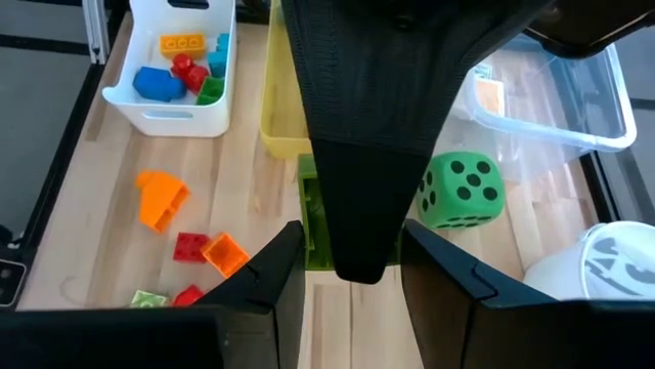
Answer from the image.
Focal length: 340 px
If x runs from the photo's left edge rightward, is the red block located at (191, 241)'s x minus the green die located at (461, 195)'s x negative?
yes

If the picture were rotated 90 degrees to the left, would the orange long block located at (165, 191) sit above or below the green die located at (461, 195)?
below

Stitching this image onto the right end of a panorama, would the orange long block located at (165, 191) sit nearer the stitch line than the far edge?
yes

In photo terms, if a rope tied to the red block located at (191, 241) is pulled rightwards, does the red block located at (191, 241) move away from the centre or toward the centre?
toward the centre

